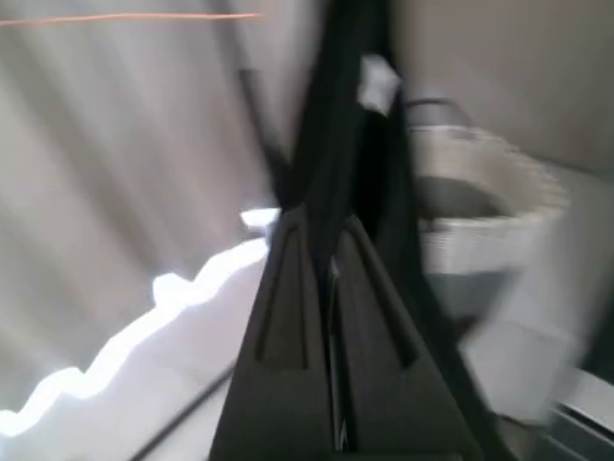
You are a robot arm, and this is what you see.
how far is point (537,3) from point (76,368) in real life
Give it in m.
1.60 metres

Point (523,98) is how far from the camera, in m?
1.50 metres

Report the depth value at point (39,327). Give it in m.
1.14 metres

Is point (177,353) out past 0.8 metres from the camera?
yes

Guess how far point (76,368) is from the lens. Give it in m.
1.27 metres

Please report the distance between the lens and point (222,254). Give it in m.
1.45 metres

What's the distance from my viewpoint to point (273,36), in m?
1.29 metres

